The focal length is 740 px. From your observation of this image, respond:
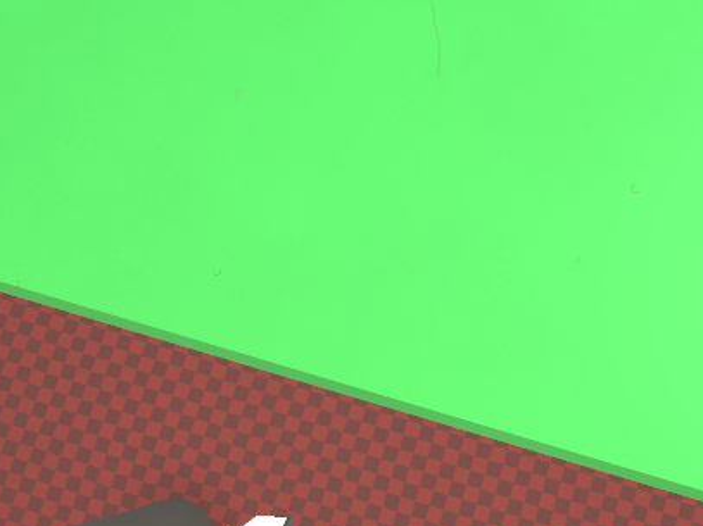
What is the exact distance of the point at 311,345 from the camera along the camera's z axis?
0.148m

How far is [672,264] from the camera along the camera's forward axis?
14.3 centimetres

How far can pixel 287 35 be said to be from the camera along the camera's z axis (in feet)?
0.532

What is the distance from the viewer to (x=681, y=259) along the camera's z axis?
14.3cm

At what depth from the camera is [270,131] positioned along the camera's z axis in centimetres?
15.8

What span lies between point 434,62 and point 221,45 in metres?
0.045

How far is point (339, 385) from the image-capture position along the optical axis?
0.480ft

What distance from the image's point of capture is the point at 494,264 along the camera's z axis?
14.7 centimetres

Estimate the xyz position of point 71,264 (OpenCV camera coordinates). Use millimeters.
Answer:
(-56, 1, 157)

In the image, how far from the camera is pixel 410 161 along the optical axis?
0.153 metres

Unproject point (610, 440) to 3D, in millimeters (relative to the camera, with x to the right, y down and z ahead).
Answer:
(50, 34, 137)

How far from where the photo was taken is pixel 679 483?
13.4 cm

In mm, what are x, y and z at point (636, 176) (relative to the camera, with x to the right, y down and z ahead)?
(58, -18, 147)
